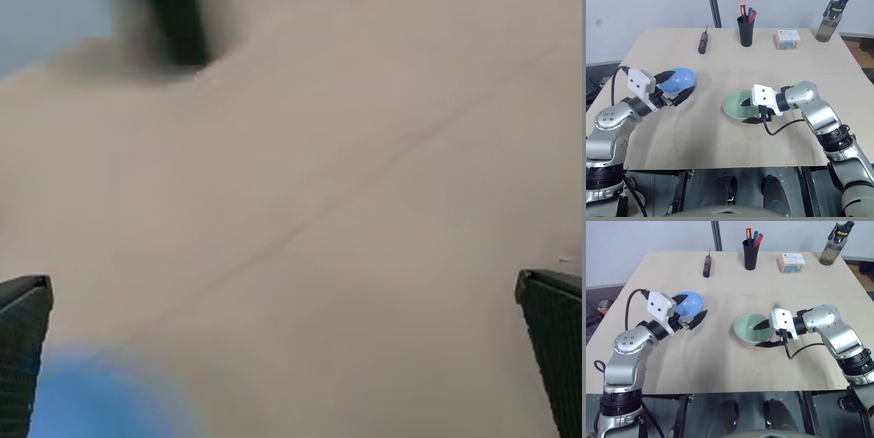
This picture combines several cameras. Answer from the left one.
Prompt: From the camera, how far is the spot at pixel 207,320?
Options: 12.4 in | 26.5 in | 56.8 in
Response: 12.4 in

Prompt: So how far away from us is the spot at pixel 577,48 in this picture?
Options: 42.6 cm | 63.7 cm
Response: 42.6 cm

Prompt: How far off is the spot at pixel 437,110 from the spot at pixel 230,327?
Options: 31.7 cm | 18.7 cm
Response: 18.7 cm

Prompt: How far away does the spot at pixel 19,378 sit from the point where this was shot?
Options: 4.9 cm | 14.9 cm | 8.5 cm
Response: 8.5 cm

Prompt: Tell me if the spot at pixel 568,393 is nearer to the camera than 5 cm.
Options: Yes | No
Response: No

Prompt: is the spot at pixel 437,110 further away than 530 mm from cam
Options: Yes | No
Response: No

